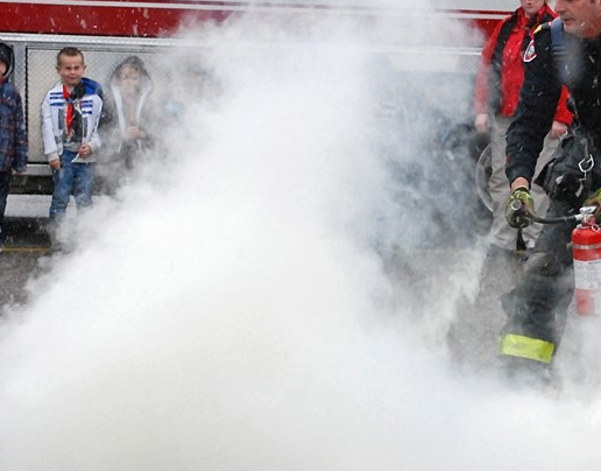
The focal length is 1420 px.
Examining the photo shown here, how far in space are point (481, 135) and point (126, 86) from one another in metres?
2.27

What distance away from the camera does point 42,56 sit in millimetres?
9160

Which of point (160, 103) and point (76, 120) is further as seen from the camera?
point (76, 120)

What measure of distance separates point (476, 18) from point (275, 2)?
4.42ft

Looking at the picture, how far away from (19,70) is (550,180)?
17.6 feet

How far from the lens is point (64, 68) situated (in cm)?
884

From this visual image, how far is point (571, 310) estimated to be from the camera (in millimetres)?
6919

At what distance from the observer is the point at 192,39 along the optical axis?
361 inches

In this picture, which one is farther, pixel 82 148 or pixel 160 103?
pixel 82 148

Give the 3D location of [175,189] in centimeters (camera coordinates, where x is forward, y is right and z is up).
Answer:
(370, -33, 12)

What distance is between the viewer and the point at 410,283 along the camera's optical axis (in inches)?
203

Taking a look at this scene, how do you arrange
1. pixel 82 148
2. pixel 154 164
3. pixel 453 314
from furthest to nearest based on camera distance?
pixel 82 148 → pixel 453 314 → pixel 154 164

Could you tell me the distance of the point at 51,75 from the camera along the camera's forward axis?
915cm

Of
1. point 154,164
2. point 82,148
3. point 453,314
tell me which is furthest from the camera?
point 82,148

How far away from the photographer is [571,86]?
4.39 meters

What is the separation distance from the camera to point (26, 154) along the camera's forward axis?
903 centimetres

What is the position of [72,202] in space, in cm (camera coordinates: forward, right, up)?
(927, -149, 22)

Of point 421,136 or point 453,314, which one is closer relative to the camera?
point 453,314

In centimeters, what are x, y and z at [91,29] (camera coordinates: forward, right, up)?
(921, -136, 133)

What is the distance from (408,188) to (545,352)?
4779mm

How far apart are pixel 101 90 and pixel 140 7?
621 mm

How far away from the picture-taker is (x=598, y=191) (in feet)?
14.1

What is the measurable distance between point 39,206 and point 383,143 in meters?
5.47
